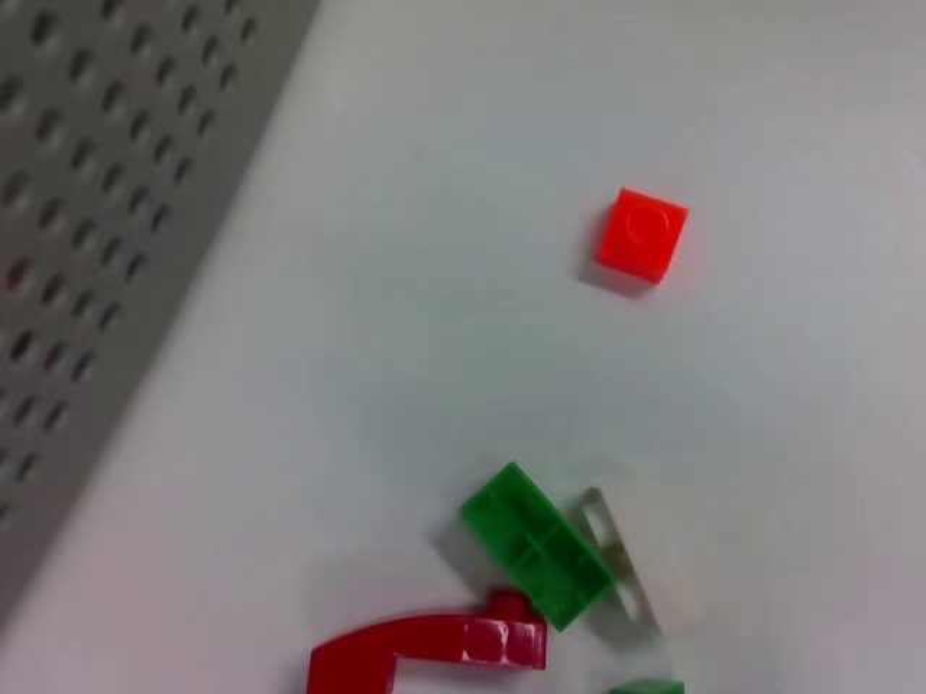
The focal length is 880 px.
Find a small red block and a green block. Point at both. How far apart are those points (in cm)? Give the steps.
Small red block: pixel (643, 232), depth: about 19.2 cm
Green block: pixel (536, 547), depth: about 18.2 cm
Gap in the image plane: about 7.1 cm
Depth gap = 19.2 - 18.2 = 1.0 cm
Distance = sqrt(gap in the image plane^2 + depth gap^2) = sqrt(7.1^2 + 1.0^2) = 7.2 cm
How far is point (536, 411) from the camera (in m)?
0.196
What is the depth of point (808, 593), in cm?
18.7
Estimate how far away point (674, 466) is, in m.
0.193
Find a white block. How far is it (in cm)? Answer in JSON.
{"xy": [651, 557], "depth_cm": 17.7}
